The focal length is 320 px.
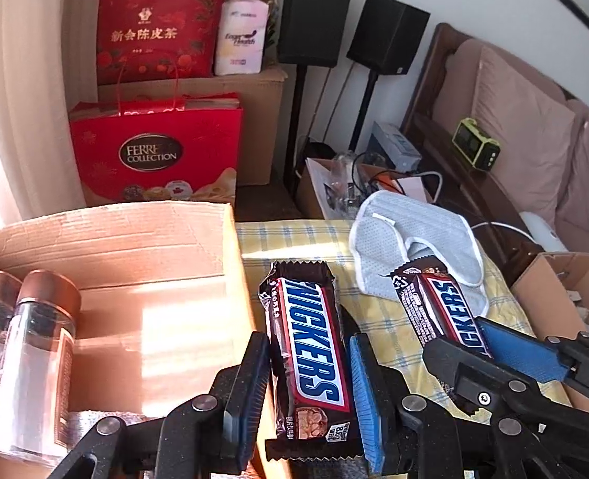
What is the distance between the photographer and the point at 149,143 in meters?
0.508

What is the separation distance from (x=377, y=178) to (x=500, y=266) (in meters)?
0.375

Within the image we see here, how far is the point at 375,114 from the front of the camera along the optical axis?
3.502 feet

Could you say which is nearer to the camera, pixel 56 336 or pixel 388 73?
pixel 56 336

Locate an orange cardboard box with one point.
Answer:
(227, 247)

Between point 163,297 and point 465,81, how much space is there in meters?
1.014

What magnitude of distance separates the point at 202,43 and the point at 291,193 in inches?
20.35

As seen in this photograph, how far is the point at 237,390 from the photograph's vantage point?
0.269 ft

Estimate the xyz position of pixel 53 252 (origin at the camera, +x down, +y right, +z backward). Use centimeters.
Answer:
(0.8, -23.7, -25.3)

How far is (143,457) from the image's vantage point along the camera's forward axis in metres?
0.062

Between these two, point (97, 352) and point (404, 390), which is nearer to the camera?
point (404, 390)

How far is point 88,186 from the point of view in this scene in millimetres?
521

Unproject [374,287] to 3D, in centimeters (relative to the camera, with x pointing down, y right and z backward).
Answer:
(5.1, 8.6, -33.8)

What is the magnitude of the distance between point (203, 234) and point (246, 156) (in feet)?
1.450

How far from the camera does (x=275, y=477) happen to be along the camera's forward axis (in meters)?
0.137

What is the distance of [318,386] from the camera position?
4.06 inches

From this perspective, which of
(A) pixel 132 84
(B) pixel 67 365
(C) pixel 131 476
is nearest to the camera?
(C) pixel 131 476

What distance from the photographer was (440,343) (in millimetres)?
122
